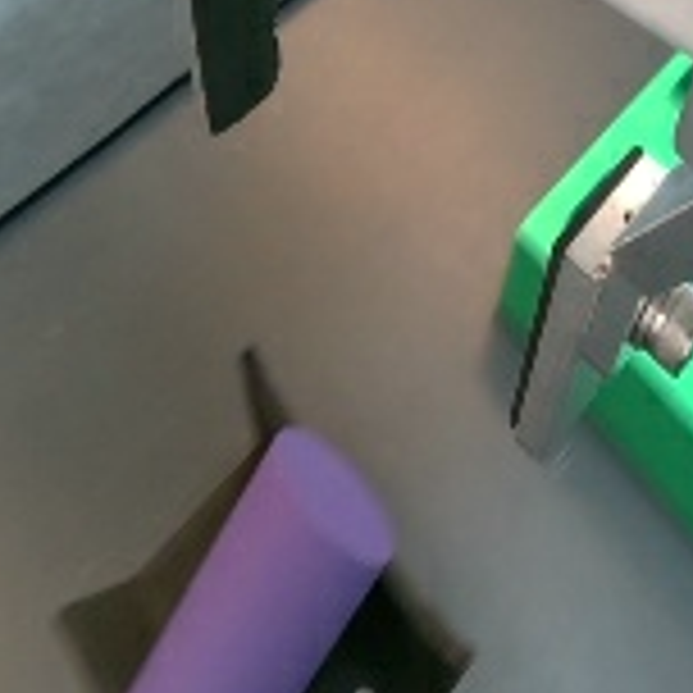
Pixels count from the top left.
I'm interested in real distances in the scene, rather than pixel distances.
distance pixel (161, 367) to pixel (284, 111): 13.7 cm
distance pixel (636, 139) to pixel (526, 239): 7.3 cm
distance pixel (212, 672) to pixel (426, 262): 20.5 cm
